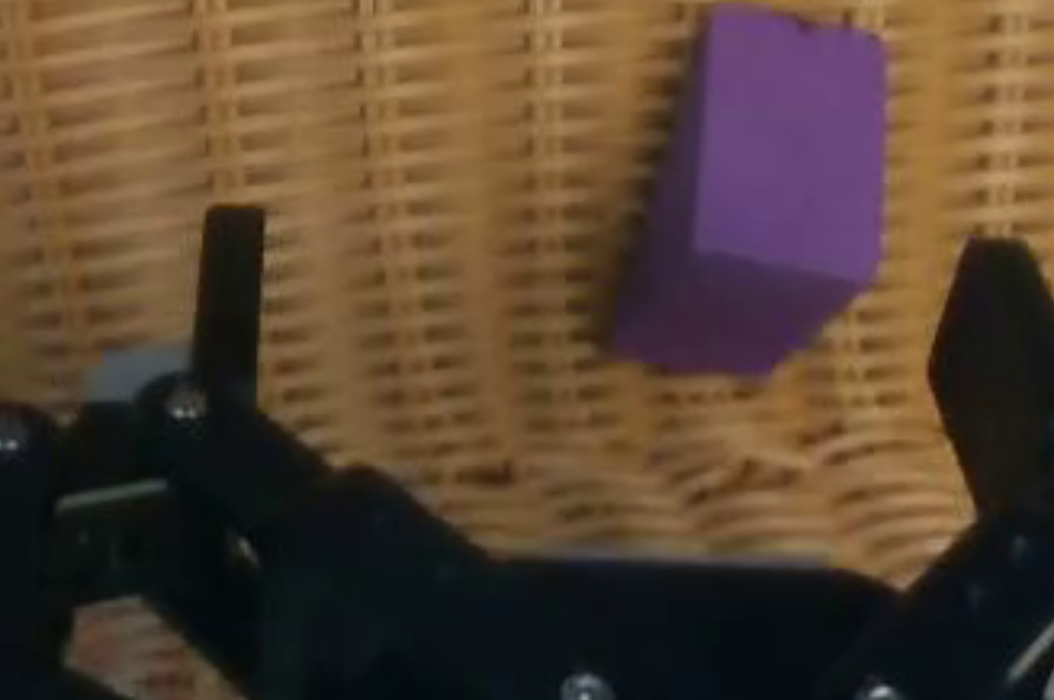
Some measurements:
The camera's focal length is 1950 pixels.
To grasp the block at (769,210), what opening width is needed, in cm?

The width of the block at (769,210) is 3.6 cm.

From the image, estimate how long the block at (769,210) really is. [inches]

The true length of the block at (769,210), not its pixel size, is 2.2 in.

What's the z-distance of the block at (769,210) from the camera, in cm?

Measured from the camera, the block at (769,210) is 30.6 cm away.

